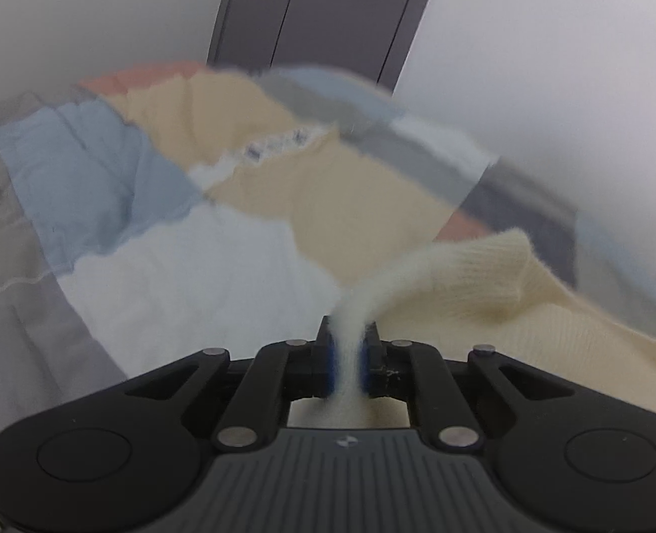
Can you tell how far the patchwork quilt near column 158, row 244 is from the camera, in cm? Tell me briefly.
About 24.9 centimeters from the camera.
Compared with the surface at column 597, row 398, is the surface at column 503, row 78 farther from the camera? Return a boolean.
True
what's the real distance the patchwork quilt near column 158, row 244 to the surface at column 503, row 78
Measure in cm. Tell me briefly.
~110.7 centimeters
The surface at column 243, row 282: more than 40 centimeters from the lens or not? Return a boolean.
False
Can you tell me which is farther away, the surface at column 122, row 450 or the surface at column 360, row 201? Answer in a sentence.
The surface at column 360, row 201, it's more distant.
